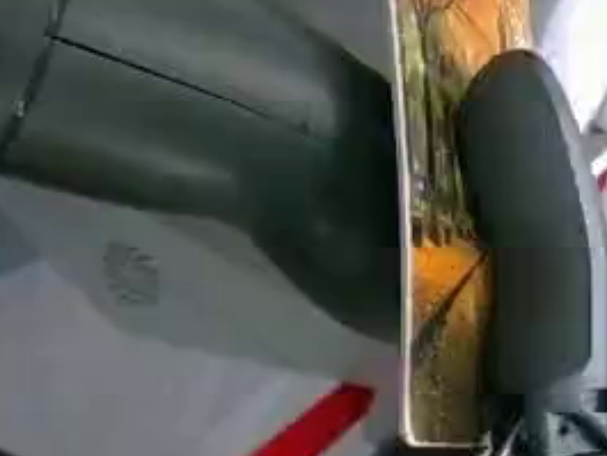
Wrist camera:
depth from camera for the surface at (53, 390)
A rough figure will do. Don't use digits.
Seven feet.

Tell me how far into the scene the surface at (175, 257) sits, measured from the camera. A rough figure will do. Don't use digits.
Four feet.

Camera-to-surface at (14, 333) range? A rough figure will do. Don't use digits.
Seven feet.

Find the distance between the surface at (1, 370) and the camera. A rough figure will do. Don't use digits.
Seven feet.

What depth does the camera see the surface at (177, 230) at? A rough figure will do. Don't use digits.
Four feet.

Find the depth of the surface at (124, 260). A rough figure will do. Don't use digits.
Four feet.

